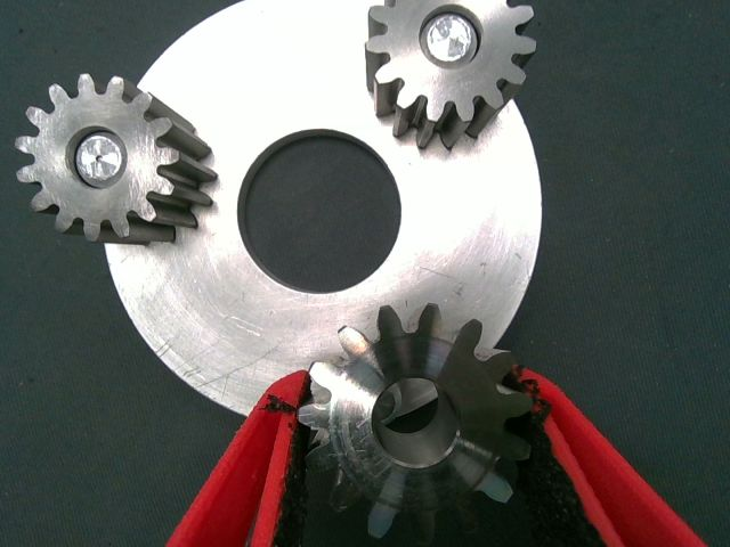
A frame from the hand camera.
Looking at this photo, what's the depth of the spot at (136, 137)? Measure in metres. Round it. About 0.11 m from the camera.
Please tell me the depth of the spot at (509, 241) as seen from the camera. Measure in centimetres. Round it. Maybe 14 cm.
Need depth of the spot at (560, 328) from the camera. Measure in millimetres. Maybe 147 mm.
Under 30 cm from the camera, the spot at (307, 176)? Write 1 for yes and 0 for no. 1
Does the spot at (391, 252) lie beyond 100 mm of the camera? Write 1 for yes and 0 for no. 1
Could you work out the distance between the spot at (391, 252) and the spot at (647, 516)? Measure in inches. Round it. Around 4 in.
